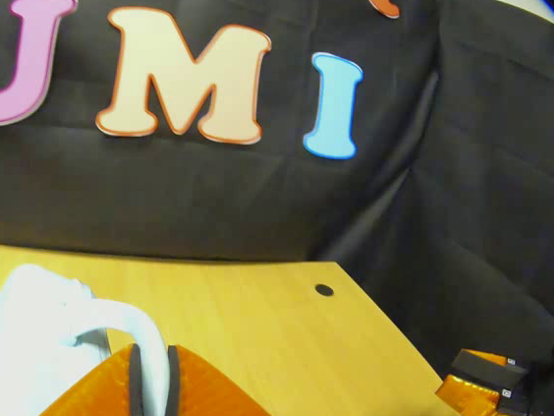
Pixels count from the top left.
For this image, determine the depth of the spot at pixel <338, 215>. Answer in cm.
It's about 87.4 cm away.
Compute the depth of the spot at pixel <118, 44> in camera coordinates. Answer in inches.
Looks like 17.4 in.
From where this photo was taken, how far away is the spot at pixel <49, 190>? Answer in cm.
Somewhere near 49.5 cm.
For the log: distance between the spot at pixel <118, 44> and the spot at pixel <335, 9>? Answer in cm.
Looks like 54.4 cm.
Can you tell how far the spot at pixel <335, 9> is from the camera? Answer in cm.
Estimated at 64.7 cm.
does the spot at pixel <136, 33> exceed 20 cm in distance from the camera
yes
